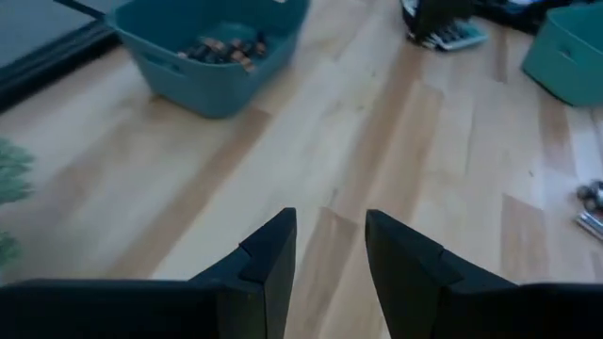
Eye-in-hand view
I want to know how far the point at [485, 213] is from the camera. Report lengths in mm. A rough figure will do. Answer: About 312 millimeters.
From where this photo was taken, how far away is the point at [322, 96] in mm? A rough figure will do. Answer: About 384 millimeters.
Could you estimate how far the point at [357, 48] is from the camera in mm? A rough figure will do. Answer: About 462 millimeters.
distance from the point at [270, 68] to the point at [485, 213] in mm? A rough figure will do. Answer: About 282 millimeters.
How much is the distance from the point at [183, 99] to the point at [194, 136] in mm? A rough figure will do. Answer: About 40 millimeters.
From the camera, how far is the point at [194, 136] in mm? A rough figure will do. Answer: About 317 millimeters.
